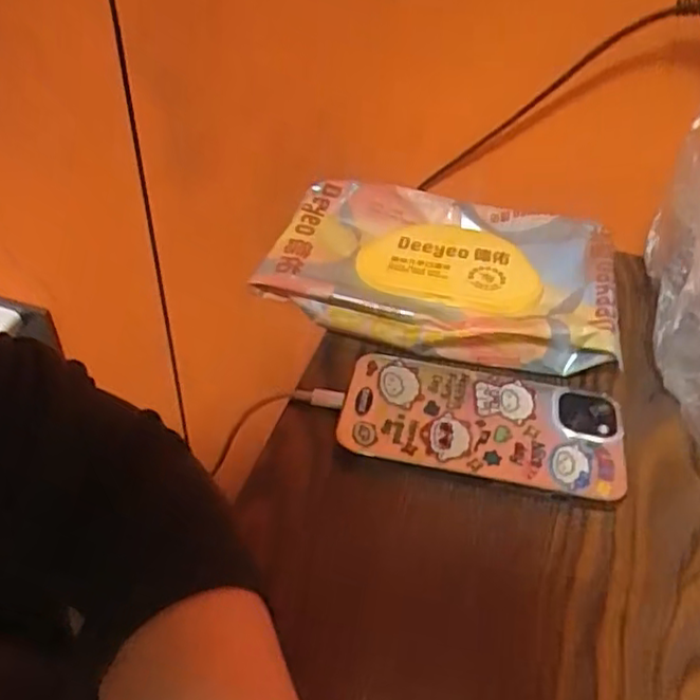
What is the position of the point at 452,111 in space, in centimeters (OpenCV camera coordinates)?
(6.0, -13.9, 41.2)

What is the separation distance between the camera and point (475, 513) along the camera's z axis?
0.345 metres

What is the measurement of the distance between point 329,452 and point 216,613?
0.137 meters

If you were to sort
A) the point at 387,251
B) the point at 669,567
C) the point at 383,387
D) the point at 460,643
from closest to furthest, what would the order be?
the point at 460,643 → the point at 669,567 → the point at 383,387 → the point at 387,251

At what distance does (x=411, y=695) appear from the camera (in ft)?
0.932

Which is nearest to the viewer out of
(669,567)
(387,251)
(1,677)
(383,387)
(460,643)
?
(460,643)

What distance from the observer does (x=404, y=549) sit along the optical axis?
1.088ft

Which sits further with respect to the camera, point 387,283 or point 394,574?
point 387,283

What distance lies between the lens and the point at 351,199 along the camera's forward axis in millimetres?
471

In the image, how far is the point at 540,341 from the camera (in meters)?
0.396

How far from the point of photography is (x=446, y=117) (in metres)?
0.425

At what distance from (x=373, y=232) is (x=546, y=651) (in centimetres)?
27.1

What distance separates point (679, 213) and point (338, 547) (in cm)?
26.0

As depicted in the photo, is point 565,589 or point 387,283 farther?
point 387,283

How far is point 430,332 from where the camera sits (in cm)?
39.8

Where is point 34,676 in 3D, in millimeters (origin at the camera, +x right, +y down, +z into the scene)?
(-229, 236, 511)

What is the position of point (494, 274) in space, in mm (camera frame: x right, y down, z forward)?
(88, -46, 429)

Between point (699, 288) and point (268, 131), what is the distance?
1.040 ft

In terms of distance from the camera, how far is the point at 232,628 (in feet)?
0.768

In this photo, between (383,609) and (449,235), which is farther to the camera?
(449,235)

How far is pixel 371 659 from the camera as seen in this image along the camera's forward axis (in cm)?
29.7

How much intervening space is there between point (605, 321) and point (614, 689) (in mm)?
188

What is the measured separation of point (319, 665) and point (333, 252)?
0.247m
